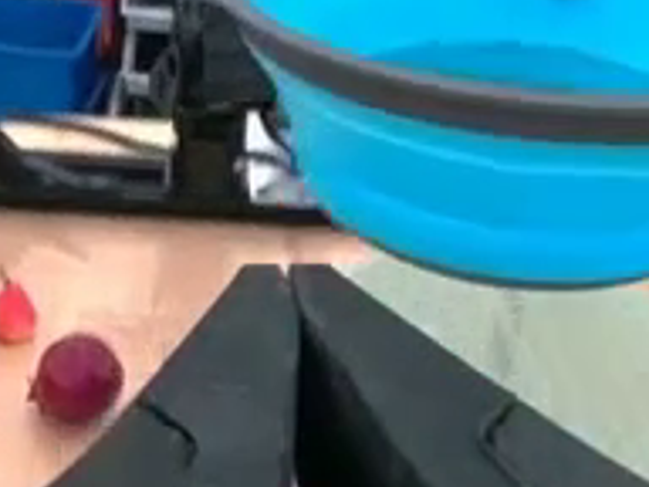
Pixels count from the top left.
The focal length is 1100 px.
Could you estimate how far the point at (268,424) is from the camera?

7.3 centimetres

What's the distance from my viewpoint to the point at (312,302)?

9.6 centimetres

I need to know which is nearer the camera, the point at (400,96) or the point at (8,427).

the point at (400,96)

